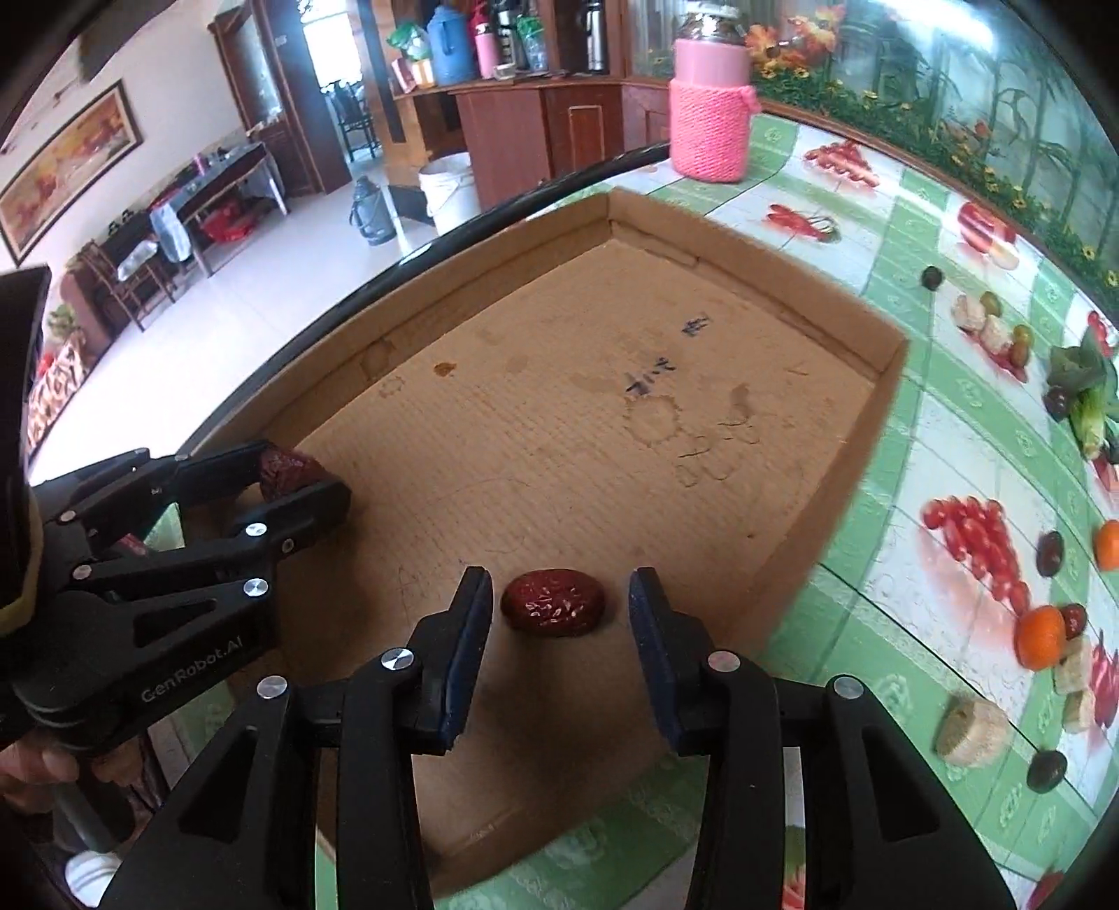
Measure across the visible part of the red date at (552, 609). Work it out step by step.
True size ≈ 2.1 cm
Edge pixels: (552, 568), (552, 636)
Apparent size = 636 − 568 = 68 px
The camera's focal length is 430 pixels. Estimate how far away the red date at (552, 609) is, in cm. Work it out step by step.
Distance = focal length × true size / apparent size = 430 × 2.1 / 68 = 13.3 cm
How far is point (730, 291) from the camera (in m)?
0.219
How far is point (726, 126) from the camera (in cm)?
26.7
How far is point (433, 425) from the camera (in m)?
0.185
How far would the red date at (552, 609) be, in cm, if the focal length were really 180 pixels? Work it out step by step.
Distance = focal length × true size / apparent size = 180 × 2.1 / 68 = 5.6 cm
